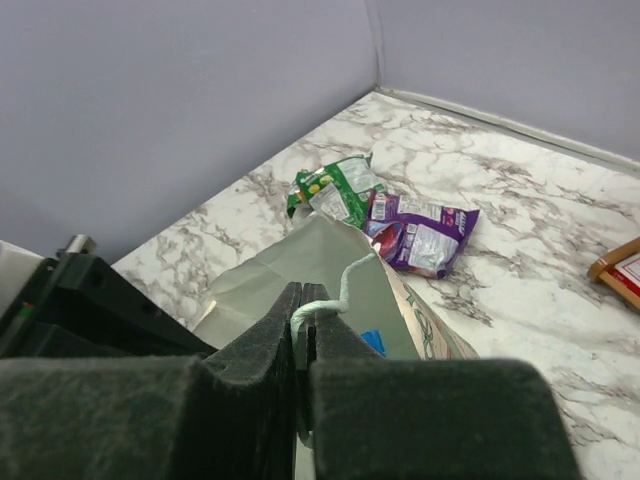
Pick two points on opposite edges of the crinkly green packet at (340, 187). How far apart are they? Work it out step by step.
Actual size ≈ 11.7 cm
Edges: (295, 180), (370, 192)
Size in pixels = √((370 - 295)² + (192 - 180)²) = 76 px
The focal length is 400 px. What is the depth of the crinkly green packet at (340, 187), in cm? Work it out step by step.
Distance from the camera = focal length · actual size / size in pixels = 400 · 11.7 / 76 = 61.6 cm
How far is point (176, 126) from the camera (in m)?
0.706
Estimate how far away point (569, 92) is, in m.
0.602
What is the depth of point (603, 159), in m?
0.596
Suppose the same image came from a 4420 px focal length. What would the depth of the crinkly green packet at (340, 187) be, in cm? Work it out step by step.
Distance from the camera = focal length · actual size / size in pixels = 4420 · 11.7 / 76 = 680.4 cm
